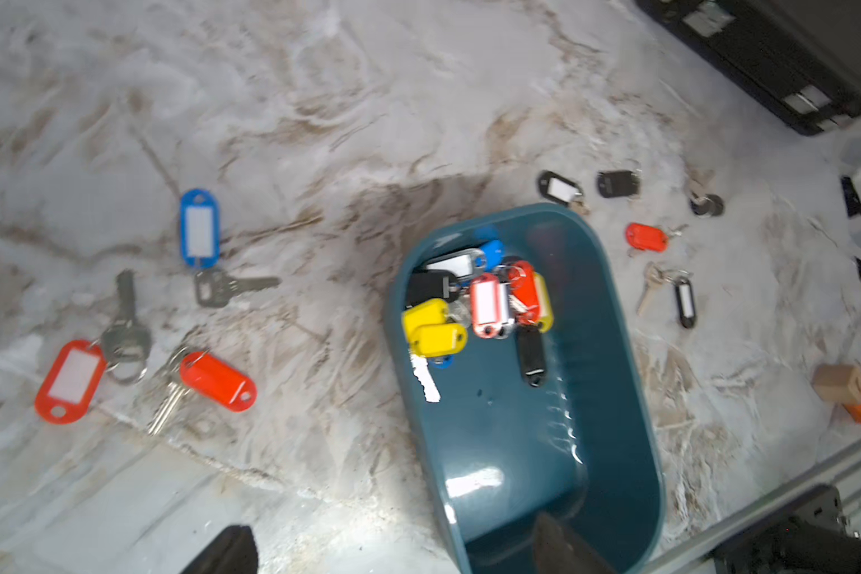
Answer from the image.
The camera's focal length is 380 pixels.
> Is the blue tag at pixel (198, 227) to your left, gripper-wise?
yes
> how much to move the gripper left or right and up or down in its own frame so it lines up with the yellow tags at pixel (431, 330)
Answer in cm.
In the gripper frame, pointing the fingers straight at the yellow tags at pixel (431, 330) calls for a shift of 2.4 cm right and 3.5 cm down.
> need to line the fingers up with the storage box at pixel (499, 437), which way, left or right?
Compared with the jaws, the storage box at pixel (499, 437) is off to the right.
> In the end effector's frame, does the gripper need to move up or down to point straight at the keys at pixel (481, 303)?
In gripper coordinates, the vertical direction toward the keys at pixel (481, 303) is down.
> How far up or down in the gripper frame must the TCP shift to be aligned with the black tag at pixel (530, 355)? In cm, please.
For the arm to point straight at the black tag at pixel (530, 355), its up/down shift in gripper coordinates is 7.0 cm down.
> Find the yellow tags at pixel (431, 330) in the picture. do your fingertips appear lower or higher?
In the picture, the fingertips appear lower than the yellow tags at pixel (431, 330).
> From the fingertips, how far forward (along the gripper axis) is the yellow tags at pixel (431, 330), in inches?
Ignoring sideways offset, the yellow tags at pixel (431, 330) is ahead of the fingertips along the gripper's pointing direction by 6.8 in.
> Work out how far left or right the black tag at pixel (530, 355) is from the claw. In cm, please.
Compared with the fingertips, the black tag at pixel (530, 355) sits off to the side by 10.8 cm right.
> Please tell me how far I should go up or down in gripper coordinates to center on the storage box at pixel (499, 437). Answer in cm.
The up/down offset of the storage box at pixel (499, 437) from the tool axis, in the gripper's frame, is 12.0 cm down.
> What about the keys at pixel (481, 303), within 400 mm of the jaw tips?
yes
